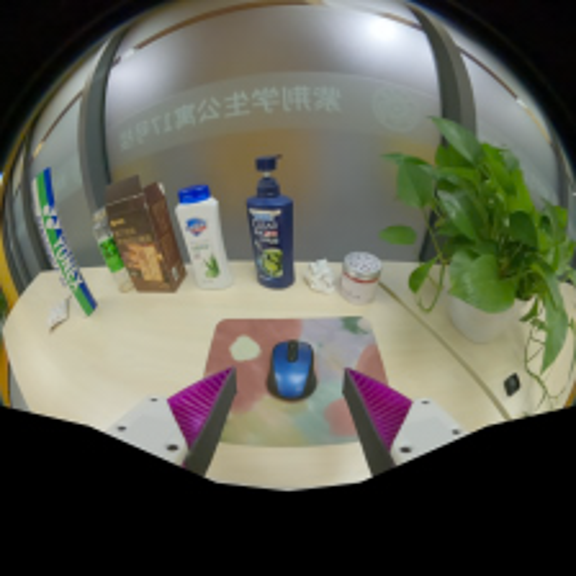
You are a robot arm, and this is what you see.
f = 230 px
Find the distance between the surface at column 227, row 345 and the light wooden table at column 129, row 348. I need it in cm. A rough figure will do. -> 19 centimetres
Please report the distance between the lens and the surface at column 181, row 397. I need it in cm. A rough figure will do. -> 11 centimetres
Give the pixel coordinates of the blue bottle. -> column 266, row 217
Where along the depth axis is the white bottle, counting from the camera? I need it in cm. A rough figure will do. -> 36 centimetres
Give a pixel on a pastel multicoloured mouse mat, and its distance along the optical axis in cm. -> column 289, row 407, 25 centimetres
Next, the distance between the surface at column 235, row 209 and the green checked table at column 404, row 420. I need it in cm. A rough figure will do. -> I can't answer that: there isn't a green checked table in the photo.
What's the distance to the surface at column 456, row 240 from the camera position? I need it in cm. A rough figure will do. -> 26 centimetres
